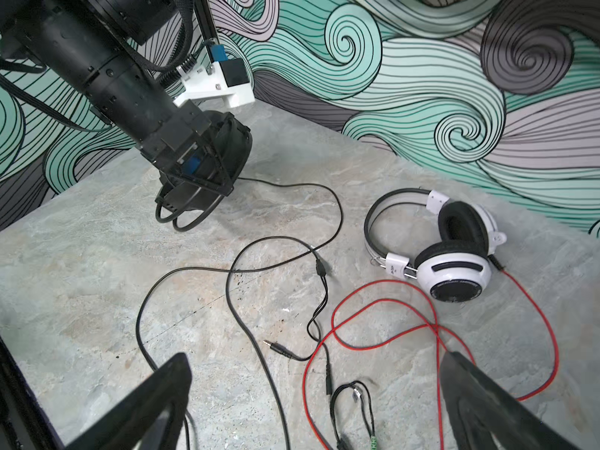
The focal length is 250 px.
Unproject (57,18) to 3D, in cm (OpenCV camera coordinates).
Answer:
(-18.7, -15.0, 20.6)

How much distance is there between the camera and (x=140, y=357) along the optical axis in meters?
0.40

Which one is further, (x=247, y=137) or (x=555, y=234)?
(x=555, y=234)

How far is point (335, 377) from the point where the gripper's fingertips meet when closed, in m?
0.30

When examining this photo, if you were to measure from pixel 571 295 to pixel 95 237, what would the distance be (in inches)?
33.77

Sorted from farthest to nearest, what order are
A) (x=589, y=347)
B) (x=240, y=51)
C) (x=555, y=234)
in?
(x=240, y=51) > (x=555, y=234) > (x=589, y=347)

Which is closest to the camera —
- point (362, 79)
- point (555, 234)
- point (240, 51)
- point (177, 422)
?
point (177, 422)

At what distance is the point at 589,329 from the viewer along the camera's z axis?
352mm

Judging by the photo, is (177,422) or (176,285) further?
(176,285)

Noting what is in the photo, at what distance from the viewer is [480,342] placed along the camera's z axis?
35.7 cm

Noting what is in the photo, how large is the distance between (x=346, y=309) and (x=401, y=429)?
0.15 metres

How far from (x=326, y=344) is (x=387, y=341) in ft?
0.29

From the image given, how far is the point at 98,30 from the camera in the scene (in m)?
0.22

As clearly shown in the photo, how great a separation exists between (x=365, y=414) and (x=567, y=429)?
0.25m

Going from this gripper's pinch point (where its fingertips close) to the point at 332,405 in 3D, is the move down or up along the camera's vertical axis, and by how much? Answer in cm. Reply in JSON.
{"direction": "down", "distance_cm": 16.9}

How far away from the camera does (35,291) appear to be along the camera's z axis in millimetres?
473

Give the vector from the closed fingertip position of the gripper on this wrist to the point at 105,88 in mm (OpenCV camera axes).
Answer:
(-174, -161, 136)

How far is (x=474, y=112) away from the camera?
0.46 metres

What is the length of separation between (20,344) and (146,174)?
356 mm

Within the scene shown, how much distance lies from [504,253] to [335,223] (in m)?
0.30

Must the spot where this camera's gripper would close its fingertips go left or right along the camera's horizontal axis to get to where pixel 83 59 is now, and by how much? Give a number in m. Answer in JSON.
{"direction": "left", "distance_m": 0.183}

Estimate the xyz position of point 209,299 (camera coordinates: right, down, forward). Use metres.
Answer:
(-0.148, 0.116, 0.435)

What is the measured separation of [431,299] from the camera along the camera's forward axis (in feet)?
1.31

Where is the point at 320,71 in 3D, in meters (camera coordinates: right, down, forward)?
(0.053, -0.350, 0.609)

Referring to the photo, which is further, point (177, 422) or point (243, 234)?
point (243, 234)

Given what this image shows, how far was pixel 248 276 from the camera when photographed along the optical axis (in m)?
0.45

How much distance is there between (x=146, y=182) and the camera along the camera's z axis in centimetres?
60.6
